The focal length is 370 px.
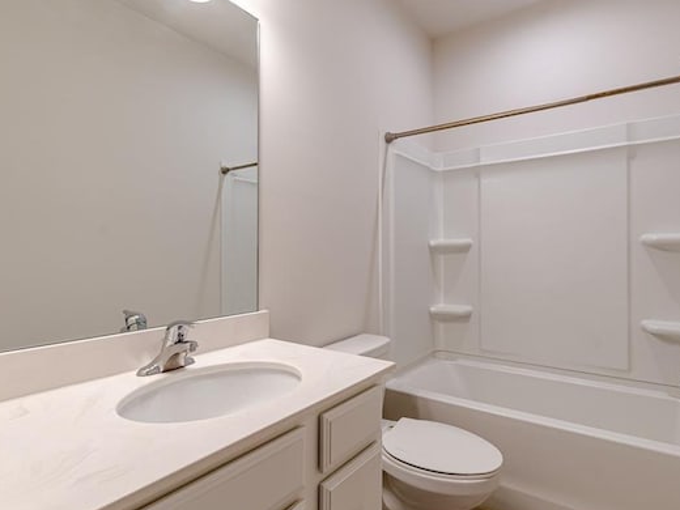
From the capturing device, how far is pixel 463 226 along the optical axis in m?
2.46

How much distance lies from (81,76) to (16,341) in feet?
2.11

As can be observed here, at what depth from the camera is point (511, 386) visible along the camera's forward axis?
213cm

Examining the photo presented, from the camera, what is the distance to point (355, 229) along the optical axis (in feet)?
6.12

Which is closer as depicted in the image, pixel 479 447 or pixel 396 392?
pixel 479 447

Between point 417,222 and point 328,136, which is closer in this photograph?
point 328,136

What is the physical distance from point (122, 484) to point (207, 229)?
0.85m

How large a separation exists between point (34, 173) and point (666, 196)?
2.56 m

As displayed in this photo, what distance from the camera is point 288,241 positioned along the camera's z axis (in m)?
1.48

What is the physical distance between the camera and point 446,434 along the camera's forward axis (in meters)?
1.48

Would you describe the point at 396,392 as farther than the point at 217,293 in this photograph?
Yes

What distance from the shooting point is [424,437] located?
1.47 meters

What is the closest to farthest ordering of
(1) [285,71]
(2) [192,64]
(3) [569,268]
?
(2) [192,64], (1) [285,71], (3) [569,268]

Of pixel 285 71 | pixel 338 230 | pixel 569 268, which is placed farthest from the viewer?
pixel 569 268

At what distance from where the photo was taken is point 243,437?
2.04ft

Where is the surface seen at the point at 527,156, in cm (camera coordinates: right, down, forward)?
(117, -61, 221)

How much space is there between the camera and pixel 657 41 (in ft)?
6.11

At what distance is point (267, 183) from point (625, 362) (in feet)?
6.79

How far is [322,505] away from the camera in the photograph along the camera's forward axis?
0.79 m

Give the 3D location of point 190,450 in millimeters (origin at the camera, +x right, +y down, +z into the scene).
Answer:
(-228, 301, 583)

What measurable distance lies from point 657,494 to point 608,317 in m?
0.94

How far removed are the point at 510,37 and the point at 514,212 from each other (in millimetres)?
1129

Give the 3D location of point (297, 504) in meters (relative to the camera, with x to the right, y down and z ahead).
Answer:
(-0.08, 0.50, 0.74)
